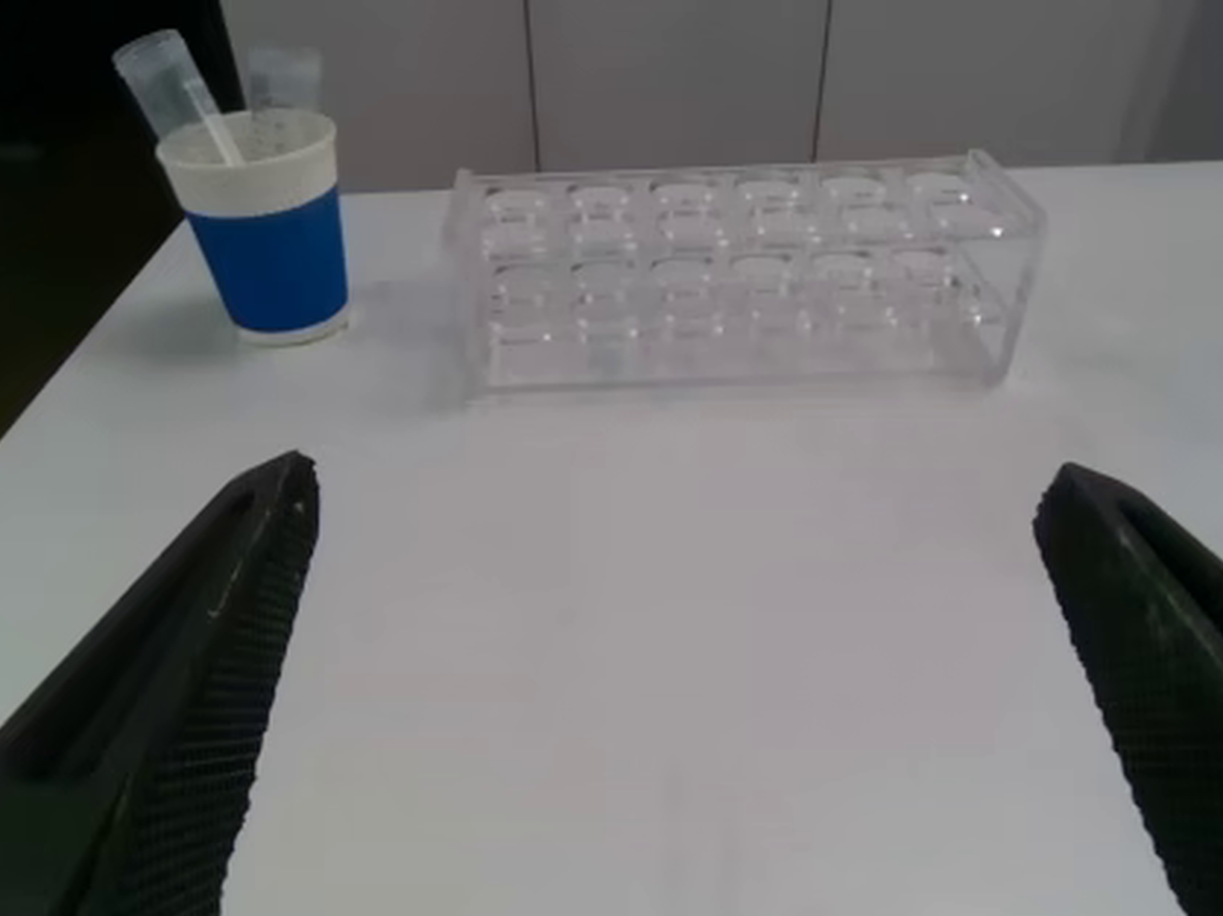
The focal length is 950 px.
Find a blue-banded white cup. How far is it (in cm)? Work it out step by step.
Pixel: (258, 203)
Edges: (244, 114), (262, 341)
Apparent size = sqrt((262 - 244)^2 + (341 - 114)^2) = 228 px
True size ≈ 10.5 cm
Distance = focal length * true size / apparent size = 950 * 10.5 / 228 = 43.8 cm
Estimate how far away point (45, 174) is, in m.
2.815
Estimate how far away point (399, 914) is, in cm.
24.1
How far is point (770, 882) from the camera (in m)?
0.243
